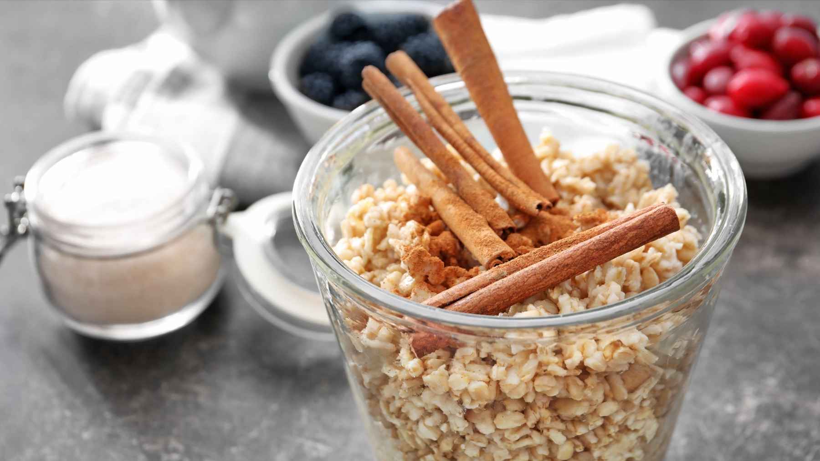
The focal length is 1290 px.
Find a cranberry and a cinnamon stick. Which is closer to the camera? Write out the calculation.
Cranberry: at (756, 87), depth: about 44.1 cm
Cinnamon stick: at (555, 269), depth: about 29.5 cm
Compare the depths: 29.5 < 44.1
Closer: cinnamon stick
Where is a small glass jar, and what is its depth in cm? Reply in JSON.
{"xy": [123, 235], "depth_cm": 39.4}
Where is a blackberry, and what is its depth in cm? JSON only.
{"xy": [397, 29], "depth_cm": 47.5}
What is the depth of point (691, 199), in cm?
32.8
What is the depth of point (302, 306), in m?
0.406
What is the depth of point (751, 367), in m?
0.391
